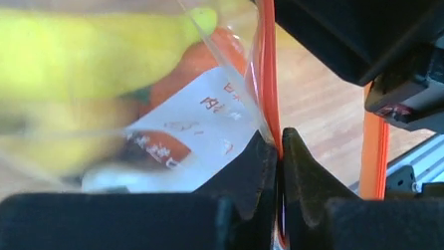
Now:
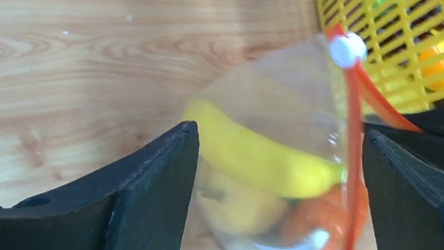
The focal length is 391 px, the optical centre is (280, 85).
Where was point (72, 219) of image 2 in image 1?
on the gripper
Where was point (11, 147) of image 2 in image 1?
out of view
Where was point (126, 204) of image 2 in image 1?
on the gripper
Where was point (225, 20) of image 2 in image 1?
out of view
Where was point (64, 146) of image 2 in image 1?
out of view
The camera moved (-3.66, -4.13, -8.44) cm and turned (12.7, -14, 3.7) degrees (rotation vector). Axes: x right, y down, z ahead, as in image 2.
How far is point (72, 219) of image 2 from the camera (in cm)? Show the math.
Match in image 1: it moves with the camera, so can't triangulate
Depth ≈ 6.1 cm
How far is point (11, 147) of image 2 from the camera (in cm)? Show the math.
Match in image 1: out of view, so can't triangulate
Depth ≈ 33.4 cm
